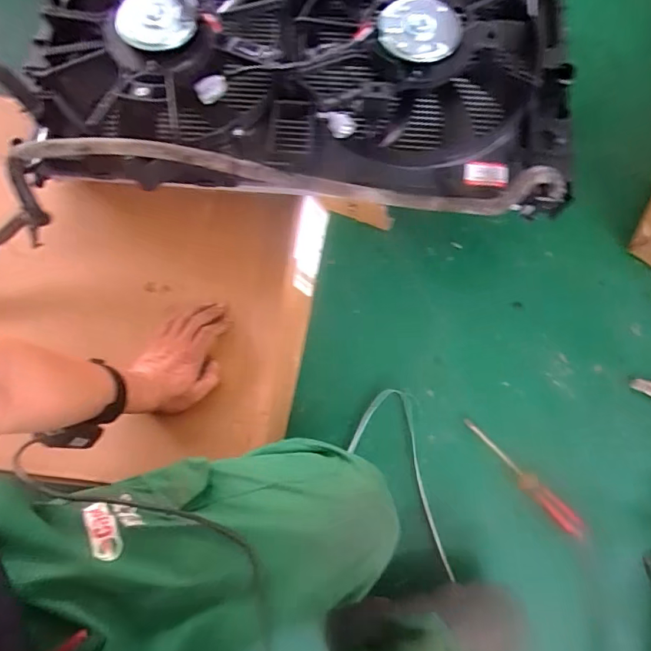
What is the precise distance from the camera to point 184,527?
41.8 cm

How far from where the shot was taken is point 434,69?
57.3 cm

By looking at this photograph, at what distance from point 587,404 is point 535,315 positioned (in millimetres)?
158

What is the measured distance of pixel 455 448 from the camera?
696 millimetres

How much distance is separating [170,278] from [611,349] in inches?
27.26

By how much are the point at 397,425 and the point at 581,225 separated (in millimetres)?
444

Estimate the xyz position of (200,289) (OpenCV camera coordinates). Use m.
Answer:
(-0.183, -0.053, 0.680)

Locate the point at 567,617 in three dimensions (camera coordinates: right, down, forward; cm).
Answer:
(34.6, 41.5, 64.2)

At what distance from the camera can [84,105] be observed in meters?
0.672

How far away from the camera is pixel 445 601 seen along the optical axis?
0.623 metres

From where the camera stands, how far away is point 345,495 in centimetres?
47.5

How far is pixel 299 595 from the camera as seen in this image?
0.439 m

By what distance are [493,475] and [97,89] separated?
31.56 inches

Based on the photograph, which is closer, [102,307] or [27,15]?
[102,307]

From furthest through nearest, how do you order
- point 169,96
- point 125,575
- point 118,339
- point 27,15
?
point 27,15 → point 118,339 → point 169,96 → point 125,575

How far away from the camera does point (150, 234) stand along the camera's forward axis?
2.320ft

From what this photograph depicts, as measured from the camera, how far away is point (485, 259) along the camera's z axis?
0.738 meters

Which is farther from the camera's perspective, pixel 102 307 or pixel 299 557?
pixel 102 307

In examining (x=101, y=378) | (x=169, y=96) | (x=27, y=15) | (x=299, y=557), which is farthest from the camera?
(x=27, y=15)

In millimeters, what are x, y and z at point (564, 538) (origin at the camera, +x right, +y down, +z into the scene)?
(353, 313, 662)

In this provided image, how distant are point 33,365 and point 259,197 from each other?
377 millimetres

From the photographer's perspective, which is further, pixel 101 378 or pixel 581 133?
pixel 581 133

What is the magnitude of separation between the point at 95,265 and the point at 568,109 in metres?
0.714
